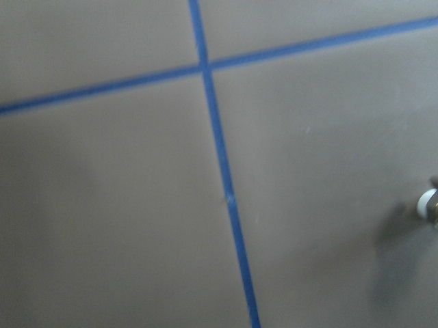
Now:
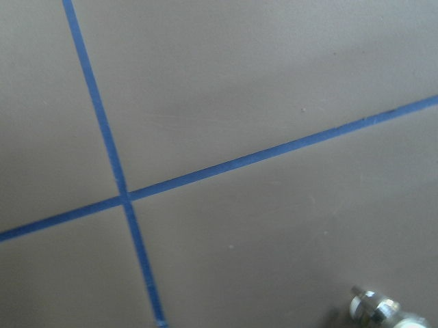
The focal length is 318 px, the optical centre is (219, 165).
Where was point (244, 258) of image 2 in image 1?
[320, 142]
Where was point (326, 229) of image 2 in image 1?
[407, 123]
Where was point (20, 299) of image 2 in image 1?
[91, 158]
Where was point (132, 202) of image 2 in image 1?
[212, 72]
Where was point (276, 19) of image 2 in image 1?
out of view
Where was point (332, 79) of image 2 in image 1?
out of view
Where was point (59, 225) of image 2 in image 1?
[135, 87]
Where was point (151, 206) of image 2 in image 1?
[231, 78]
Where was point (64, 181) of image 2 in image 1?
[143, 41]
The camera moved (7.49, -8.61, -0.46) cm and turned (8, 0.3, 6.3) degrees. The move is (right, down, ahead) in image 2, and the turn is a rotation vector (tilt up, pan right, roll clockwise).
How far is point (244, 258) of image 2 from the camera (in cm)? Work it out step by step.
Same point in image 1: (320, 142)
Lens distortion: small
Without the rotation = (320, 142) rotated by (-8, -0.3, -6.3) degrees = (317, 176)
Disparity in y = 176 - 258 = -82 px
Pixels from centre = 176 - 165 = 11 px
Depth = (focal length * move down - pixels from centre * move ahead) / disparity = (318 * (-8.61) - 11 * (-0.46)) / (-82) = (-2737.98 - (-5.06)) / (-82) = -2732.92 / (-82) = 33.3 cm
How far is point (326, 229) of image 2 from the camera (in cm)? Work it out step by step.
Same point in image 1: (407, 123)
Lens distortion: small
Without the rotation = (407, 123) rotated by (-8, -0.3, -6.3) degrees = (399, 148)
Disparity in y = 148 - 229 = -81 px
Pixels from centre = 148 - 165 = -17 px
Depth = (focal length * move down - pixels from centre * move ahead) / disparity = (318 * (-8.61) - (-17) * (-0.46)) / (-81) = (-2737.98 - 7.82) / (-81) = -2745.8 / (-81) = 33.9 cm
